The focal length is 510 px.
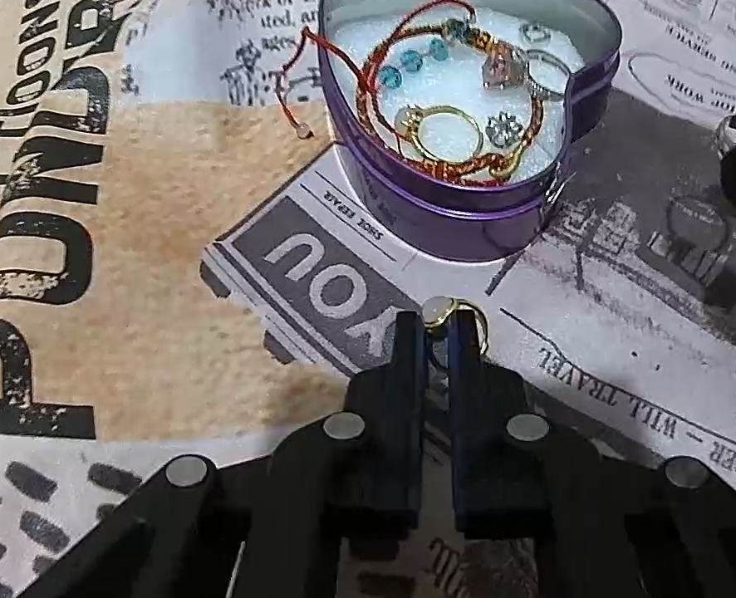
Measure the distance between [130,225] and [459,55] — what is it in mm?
112

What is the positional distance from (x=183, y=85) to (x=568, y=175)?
0.132m

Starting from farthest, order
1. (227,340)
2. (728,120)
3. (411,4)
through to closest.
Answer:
(411,4)
(227,340)
(728,120)

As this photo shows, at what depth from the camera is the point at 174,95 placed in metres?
0.154

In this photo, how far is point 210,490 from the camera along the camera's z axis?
0.074 meters

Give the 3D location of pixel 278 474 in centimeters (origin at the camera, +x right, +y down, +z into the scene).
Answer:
(-1.4, 2.8, 7.6)

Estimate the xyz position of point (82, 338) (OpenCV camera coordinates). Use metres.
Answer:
(-0.070, 0.013, 0.112)

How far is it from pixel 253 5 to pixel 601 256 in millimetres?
159

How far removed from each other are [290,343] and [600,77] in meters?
0.118

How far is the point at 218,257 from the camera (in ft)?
0.467

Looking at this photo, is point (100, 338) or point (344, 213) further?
point (344, 213)

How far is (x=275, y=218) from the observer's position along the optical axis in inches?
5.93

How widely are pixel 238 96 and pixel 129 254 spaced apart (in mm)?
72

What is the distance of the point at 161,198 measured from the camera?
5.60 inches

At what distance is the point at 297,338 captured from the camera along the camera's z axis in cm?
13.4

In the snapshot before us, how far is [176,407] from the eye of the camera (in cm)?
11.6

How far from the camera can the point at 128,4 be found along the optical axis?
0.170 meters

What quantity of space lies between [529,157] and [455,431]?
7.8cm

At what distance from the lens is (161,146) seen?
0.150 m

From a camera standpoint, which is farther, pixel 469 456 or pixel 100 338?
pixel 100 338

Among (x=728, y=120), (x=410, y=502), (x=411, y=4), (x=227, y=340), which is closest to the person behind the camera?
(x=410, y=502)

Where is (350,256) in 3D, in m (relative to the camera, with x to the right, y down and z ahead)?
(-0.005, -0.012, 0.146)

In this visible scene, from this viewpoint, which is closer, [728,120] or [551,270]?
[728,120]
